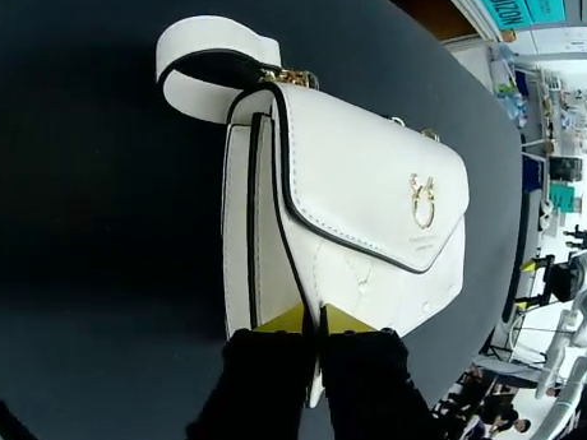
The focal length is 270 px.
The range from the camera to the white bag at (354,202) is 10.8 cm.
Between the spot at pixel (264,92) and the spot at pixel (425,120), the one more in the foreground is the spot at pixel (264,92).
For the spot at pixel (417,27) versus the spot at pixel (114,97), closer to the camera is the spot at pixel (114,97).
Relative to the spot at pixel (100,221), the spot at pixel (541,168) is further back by 266.8 cm.
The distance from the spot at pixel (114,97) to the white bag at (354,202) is 12.7 cm.
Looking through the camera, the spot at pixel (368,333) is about 8.4 cm away.
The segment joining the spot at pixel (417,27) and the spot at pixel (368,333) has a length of 33.8 cm.
